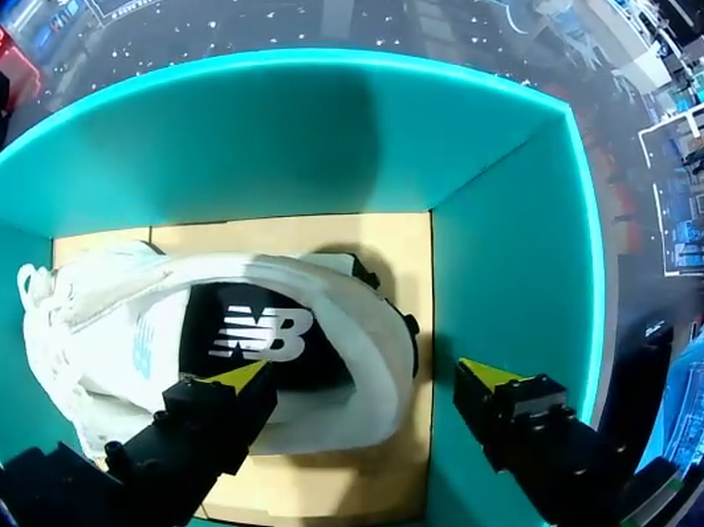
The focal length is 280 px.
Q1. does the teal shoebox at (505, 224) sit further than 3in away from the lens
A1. Yep

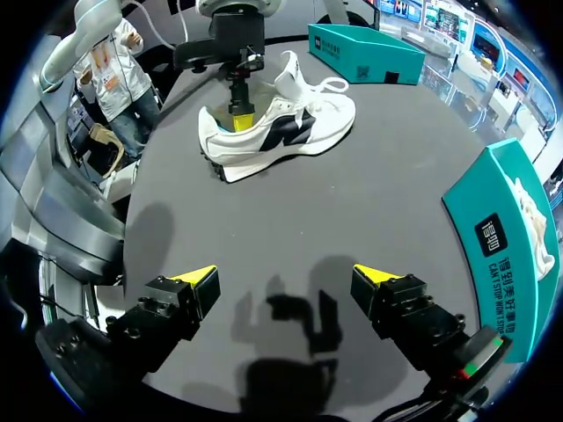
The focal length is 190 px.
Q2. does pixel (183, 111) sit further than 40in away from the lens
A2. Nope

